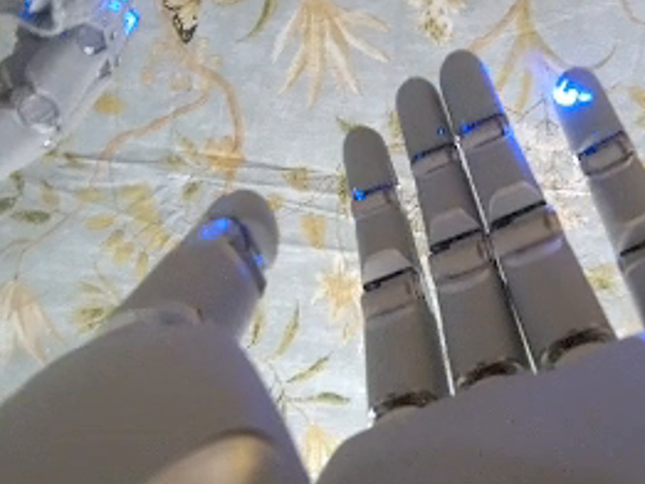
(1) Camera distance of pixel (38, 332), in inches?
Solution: About 26.3 in
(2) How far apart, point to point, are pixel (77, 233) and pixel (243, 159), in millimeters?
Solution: About 189 mm
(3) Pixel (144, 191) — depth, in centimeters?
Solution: About 61.7 cm
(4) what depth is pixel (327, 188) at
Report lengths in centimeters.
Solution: About 58.7 cm
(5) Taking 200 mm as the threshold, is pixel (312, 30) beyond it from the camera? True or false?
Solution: True
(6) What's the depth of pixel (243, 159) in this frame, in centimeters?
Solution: About 59.5 cm
